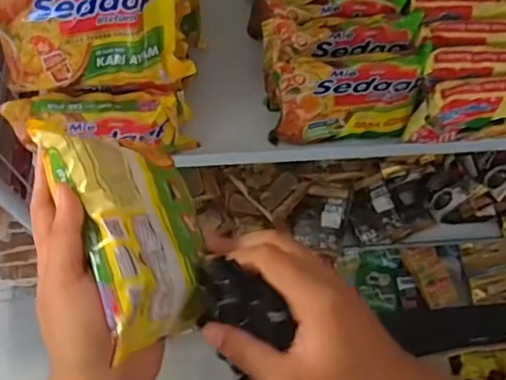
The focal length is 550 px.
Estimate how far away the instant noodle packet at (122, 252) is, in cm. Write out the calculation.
Edges: (32, 121), (122, 361)
Actual size ≈ 16.0 cm
Size in the image = √((122 - 32)² + (361 - 121)²) = 256 px
Distance from the camera = focal length · actual size / size in the image = 550 · 16.0 / 256 = 34.4 cm
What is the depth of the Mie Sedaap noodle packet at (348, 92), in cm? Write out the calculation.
Edges: (272, 89), (422, 81)
Actual size ≈ 14.3 cm
Size in the image = √((422 - 272)² + (89 - 81)²) = 150 px
Distance from the camera = focal length · actual size / size in the image = 550 · 14.3 / 150 = 52.4 cm
